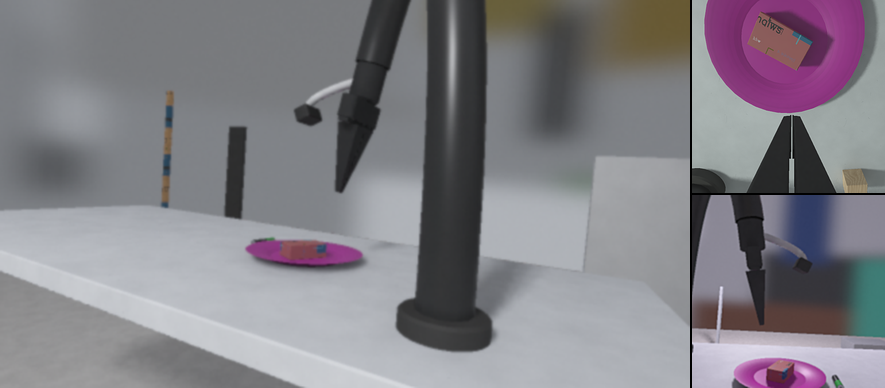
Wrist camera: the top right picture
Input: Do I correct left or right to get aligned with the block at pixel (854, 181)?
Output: Right.
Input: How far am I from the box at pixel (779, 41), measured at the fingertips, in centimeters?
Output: 10.3 cm.
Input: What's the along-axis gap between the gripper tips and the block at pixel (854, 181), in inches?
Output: 2.0 in.
